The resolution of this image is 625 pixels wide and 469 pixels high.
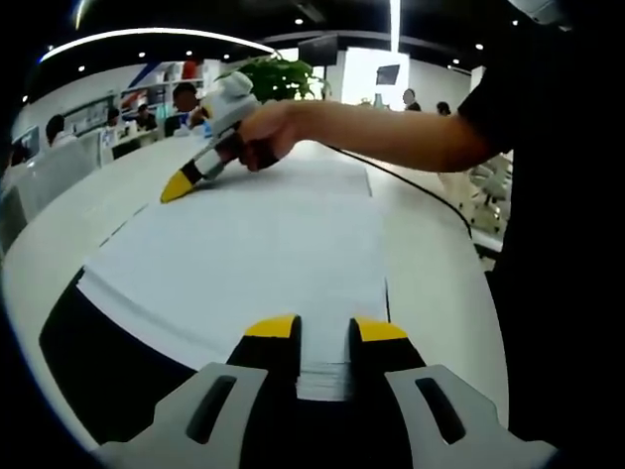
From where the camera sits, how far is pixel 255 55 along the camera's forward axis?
13.481 feet

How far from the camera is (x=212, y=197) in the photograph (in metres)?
0.253

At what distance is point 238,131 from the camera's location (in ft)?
0.776

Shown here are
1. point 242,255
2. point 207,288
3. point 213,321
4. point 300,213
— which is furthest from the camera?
point 300,213

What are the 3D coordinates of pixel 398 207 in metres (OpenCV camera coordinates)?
(0.112, -0.035, 0.257)

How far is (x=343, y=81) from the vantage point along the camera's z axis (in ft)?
12.999

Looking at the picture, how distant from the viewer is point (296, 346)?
0.288 ft

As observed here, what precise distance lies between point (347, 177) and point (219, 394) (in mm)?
327

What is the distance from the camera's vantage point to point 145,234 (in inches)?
7.19

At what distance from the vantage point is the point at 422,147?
25.0cm

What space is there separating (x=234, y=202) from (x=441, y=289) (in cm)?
23.8

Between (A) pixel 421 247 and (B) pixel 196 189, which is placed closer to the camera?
(A) pixel 421 247

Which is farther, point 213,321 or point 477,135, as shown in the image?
point 477,135

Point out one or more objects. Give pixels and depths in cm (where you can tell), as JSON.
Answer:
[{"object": "long white table", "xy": [432, 286], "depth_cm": 15.0}, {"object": "bound document", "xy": [253, 266], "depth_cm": 16.0}, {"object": "black mat", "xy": [104, 365]}]

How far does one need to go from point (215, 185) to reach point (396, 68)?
2904 mm

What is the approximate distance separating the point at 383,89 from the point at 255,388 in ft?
11.010

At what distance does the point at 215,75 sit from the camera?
163.95 inches

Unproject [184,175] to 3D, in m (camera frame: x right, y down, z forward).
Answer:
(-0.166, -0.074, 0.226)
